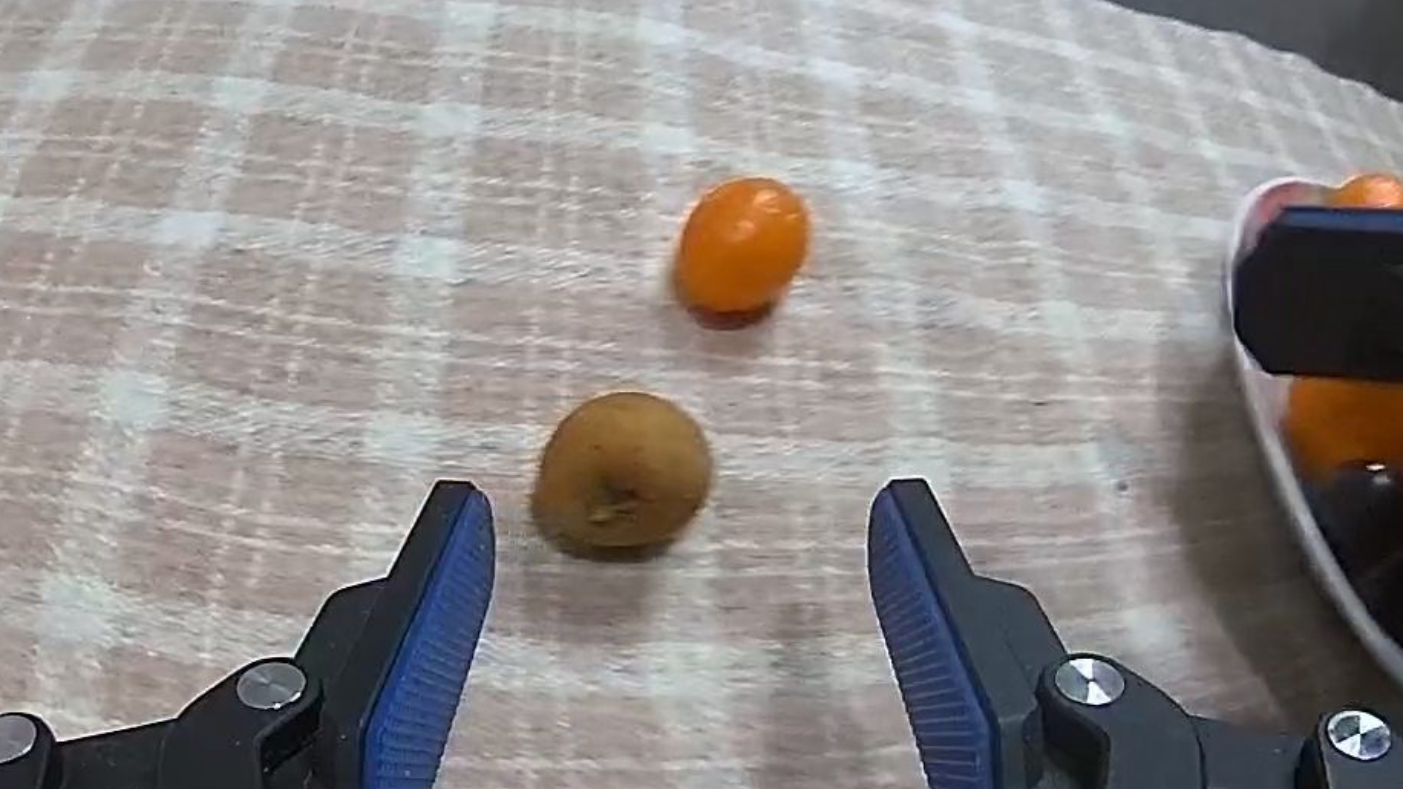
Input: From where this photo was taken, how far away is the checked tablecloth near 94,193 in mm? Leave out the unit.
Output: 163
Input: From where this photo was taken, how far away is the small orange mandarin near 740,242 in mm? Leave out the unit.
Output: 180
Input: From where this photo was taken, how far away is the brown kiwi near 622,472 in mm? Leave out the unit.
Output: 141
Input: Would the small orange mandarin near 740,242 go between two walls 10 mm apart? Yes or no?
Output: no
